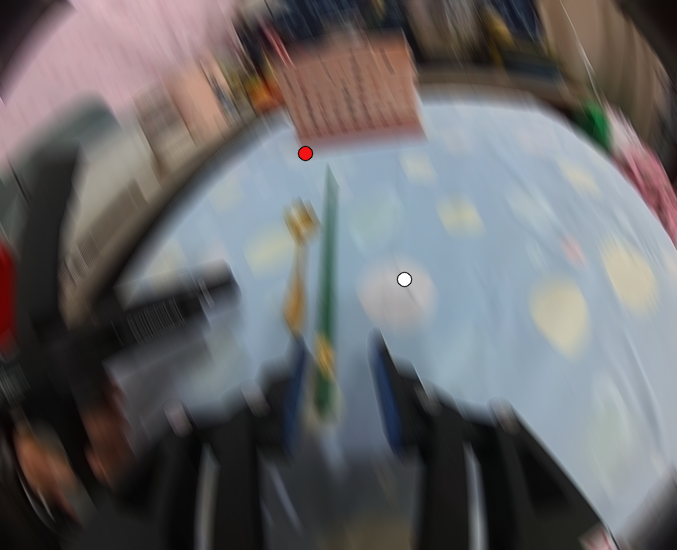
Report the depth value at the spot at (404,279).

about 16.1 centimetres

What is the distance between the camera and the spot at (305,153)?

about 33.5 centimetres

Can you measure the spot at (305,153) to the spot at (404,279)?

about 26.6 centimetres

